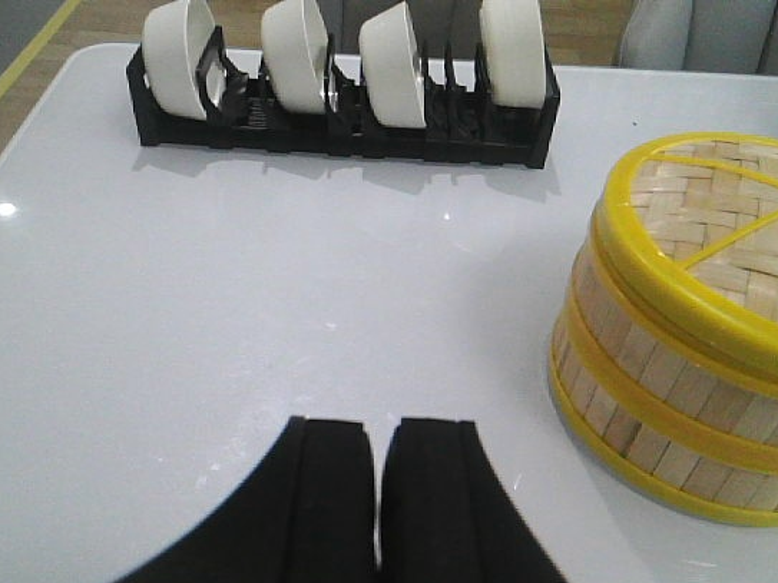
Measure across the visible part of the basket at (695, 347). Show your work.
Physical span ≈ 24.1 cm
Edge pixels: (693, 135), (693, 512)
Span in the image = 512 - 135 = 377 px
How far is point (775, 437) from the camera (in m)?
0.37
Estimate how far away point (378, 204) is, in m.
0.65
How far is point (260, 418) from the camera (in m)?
0.47
